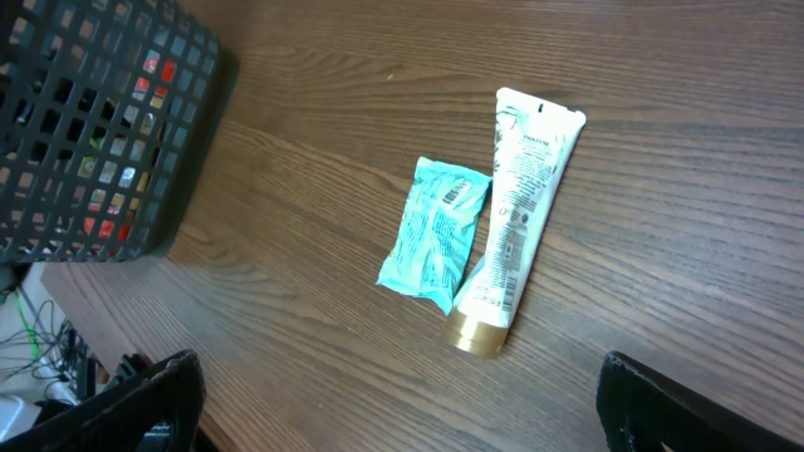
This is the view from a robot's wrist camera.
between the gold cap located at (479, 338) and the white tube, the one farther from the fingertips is the white tube.
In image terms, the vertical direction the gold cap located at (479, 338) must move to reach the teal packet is up.
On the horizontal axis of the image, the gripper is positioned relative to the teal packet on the left.
